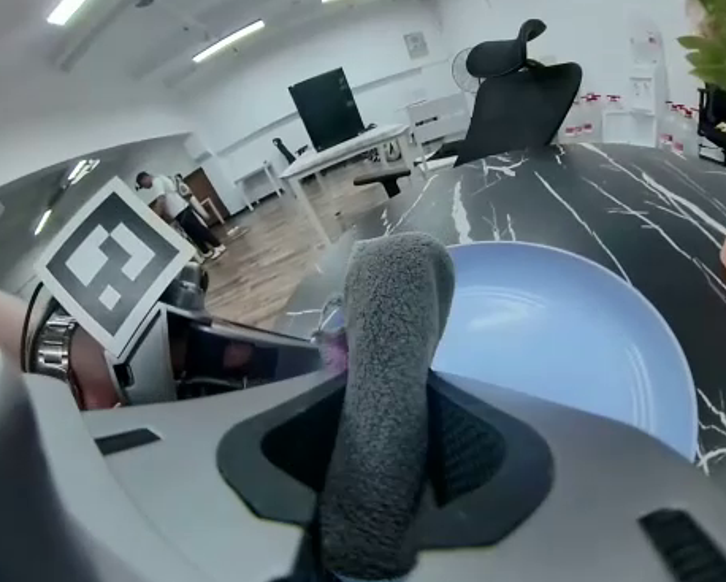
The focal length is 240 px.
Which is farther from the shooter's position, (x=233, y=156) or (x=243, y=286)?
(x=233, y=156)

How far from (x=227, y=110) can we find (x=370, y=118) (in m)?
2.857

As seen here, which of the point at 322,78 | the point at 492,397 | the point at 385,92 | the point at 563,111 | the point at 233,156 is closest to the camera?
the point at 492,397

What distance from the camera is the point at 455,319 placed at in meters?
0.193

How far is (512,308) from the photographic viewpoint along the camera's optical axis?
6.83 inches

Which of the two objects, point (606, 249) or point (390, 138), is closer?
point (606, 249)

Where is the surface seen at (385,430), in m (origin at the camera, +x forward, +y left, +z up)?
(0.087, -0.008, -0.054)

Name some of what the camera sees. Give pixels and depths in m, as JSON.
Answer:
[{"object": "folded grey fleecy cloth", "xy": [392, 329], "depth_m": 0.093}]

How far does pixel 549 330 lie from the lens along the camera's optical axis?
147 millimetres

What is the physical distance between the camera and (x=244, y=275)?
97.58 inches

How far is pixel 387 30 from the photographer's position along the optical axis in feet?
9.583

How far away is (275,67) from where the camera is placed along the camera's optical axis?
3198 mm

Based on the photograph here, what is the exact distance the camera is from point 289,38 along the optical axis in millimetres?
2869

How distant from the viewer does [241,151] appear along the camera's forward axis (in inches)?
165.10

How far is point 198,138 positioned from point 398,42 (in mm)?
4448

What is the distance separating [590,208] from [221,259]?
3.843 metres

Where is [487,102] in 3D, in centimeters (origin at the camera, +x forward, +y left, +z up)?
(60.7, -42.8, 65.8)

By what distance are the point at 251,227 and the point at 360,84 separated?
3396mm
